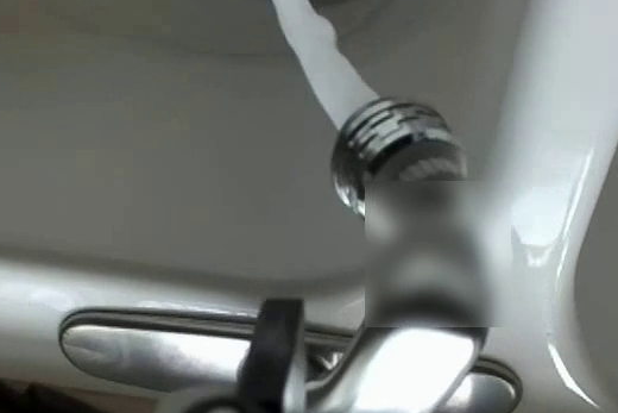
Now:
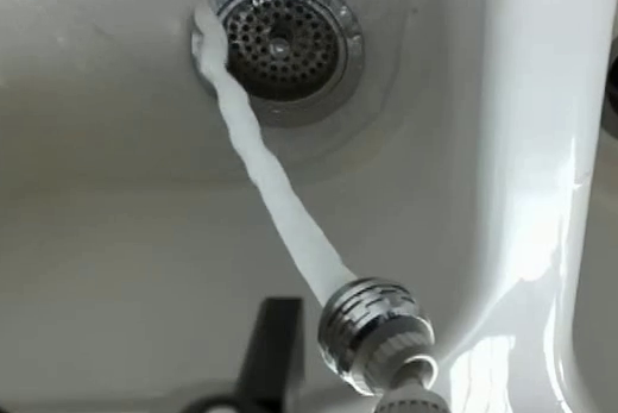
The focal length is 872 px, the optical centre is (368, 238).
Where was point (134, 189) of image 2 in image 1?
[124, 47]
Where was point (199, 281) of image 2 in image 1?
[179, 150]
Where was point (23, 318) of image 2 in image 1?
out of view
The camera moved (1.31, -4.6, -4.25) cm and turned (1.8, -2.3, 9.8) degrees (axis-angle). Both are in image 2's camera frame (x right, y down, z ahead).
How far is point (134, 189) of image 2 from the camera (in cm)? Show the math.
In image 1: (124, 47)
Lens distortion: small
With the camera's turn undone = (124, 47) rotated by (-1.8, 2.3, -9.8) degrees = (136, 118)
Disparity in y = 118 − 189 = -71 px
Pixels from centre = 118 − 238 = -120 px
Depth = (focal length × move down − pixels from centre × move ahead) ÷ disparity = (872 × (-4.6) − (-120) × (-4.25)) ÷ (-71) = (-4011.2 − 510) ÷ (-71) = -4521.2 ÷ (-71) = 63.7 cm
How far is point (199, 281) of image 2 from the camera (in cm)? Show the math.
In image 1: (179, 150)
Lens distortion: small
With the camera's turn undone = (179, 150) rotated by (-1.8, 2.3, -9.8) degrees = (206, 208)
Disparity in y = 208 − 281 = -73 px
Pixels from centre = 208 − 238 = -30 px
Depth = (focal length × move down − pixels from centre × move ahead) ÷ disparity = (872 × (-4.6) − (-30) × (-4.25)) ÷ (-73) = (-4011.2 − 127.5) ÷ (-73) = -4138.7 ÷ (-73) = 56.7 cm
